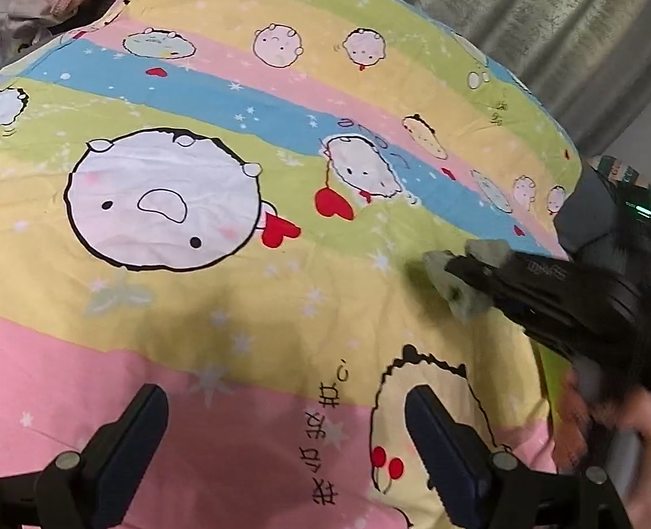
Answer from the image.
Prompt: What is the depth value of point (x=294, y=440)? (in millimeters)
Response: About 169 millimeters.

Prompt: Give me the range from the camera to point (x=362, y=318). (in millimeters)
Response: About 246 millimeters.

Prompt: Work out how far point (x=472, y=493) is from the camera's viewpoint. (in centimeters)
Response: About 6.3 centimeters.

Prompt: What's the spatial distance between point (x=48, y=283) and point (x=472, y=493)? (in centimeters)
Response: About 21.0 centimeters.

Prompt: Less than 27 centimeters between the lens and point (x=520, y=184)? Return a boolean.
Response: False

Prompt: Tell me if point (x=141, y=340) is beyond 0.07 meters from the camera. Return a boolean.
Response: True

